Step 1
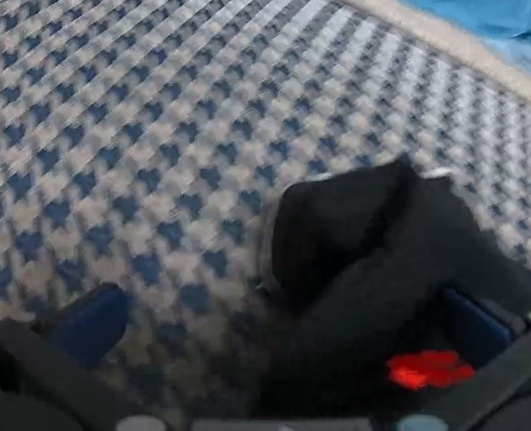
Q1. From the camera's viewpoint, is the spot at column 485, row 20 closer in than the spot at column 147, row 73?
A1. no

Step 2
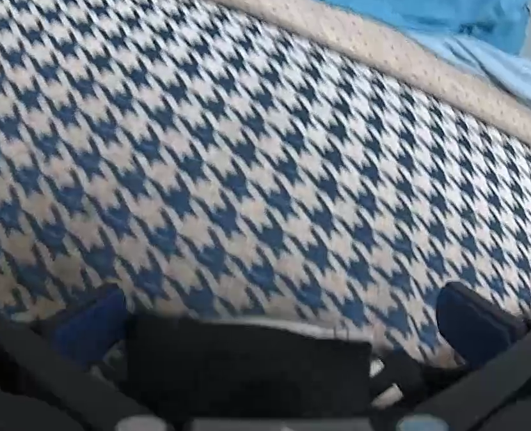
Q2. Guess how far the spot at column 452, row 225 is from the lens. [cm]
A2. That's 29.0 cm.

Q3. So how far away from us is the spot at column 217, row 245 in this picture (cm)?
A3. 23.4 cm from the camera.

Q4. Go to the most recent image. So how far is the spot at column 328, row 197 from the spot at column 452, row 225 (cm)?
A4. It comes to 8.8 cm.

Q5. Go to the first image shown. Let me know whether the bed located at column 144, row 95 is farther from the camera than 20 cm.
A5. yes

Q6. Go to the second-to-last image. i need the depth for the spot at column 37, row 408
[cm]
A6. Around 6.5 cm.

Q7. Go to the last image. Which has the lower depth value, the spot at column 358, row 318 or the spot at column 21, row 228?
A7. Closer: the spot at column 21, row 228

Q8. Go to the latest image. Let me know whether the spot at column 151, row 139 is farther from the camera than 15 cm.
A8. yes

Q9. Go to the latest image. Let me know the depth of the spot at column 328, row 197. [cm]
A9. It's 26.9 cm away.

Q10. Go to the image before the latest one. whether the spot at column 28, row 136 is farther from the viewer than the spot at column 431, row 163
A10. no

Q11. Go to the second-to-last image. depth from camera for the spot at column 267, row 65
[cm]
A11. Around 32.2 cm.

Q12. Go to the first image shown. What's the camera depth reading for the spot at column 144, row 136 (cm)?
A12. The camera is 25.3 cm from the spot at column 144, row 136.

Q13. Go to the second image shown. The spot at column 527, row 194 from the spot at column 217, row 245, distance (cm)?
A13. About 25.2 cm apart.

